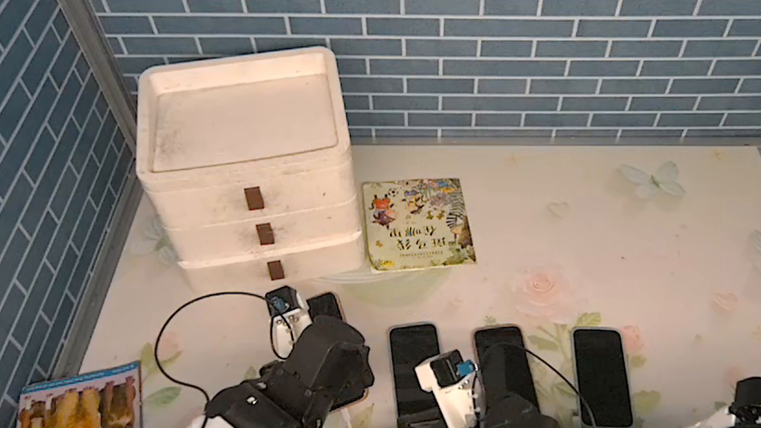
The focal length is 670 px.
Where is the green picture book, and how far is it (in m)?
(418, 223), 1.114 m
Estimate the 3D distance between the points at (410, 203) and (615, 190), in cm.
36.1
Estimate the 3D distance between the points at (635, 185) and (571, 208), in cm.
13.1
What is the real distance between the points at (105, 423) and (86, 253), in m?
0.311
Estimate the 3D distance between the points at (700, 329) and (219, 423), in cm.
71.3
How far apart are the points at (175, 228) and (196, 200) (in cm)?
7.3
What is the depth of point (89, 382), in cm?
92.6
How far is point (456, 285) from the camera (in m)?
1.044
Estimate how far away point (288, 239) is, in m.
0.970
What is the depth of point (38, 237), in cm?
94.2
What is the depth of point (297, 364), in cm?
64.5
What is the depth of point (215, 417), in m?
0.583
